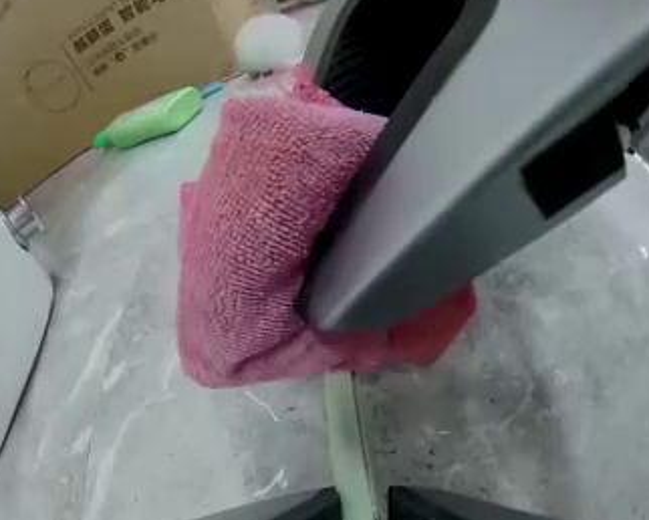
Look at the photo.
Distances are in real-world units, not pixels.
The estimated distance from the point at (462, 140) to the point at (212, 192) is 0.055 meters.
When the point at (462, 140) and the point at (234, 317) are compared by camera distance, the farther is the point at (234, 317).
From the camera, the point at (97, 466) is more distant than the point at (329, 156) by 0.061 meters.
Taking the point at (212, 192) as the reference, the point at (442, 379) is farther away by 0.044 meters.
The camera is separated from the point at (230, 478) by 0.113 meters.
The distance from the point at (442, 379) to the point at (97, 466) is 0.201 meters.
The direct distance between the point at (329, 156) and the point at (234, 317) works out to 0.047 meters.
